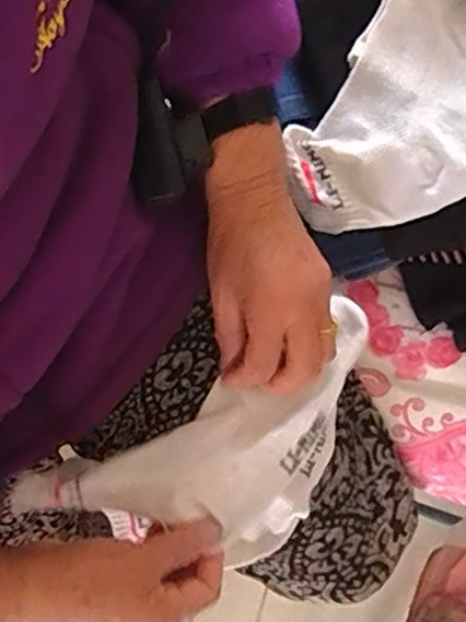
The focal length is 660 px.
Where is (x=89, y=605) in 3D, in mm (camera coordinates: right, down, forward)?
(-80, 162, 369)

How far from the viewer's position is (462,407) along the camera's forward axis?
1.765 ft

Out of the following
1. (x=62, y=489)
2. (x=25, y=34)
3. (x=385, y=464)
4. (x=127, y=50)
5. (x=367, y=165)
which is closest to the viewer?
(x=25, y=34)

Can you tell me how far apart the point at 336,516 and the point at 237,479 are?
0.102 meters

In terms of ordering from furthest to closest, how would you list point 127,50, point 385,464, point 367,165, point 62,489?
point 385,464
point 367,165
point 62,489
point 127,50

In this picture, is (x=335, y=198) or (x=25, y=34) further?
(x=335, y=198)

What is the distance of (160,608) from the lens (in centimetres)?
39.0

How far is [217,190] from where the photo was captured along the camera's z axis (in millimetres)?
398

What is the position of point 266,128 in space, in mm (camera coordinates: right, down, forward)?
(20, -110, 397)

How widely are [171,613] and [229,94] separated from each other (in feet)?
0.997

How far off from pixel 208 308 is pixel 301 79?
0.185 m

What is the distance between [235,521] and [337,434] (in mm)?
112

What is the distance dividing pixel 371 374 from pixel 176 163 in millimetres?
260

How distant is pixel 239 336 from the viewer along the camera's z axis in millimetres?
414

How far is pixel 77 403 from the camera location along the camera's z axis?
43.7 centimetres

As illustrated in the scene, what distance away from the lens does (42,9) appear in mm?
244

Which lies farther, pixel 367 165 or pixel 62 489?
pixel 367 165

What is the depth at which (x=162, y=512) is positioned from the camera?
0.425 meters

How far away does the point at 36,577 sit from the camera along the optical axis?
1.193 ft

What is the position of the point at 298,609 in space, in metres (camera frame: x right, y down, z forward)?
(0.109, 0.506, 1.144)

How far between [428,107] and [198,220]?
0.577ft

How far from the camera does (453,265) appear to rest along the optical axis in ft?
1.759

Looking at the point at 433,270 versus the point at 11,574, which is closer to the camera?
the point at 11,574
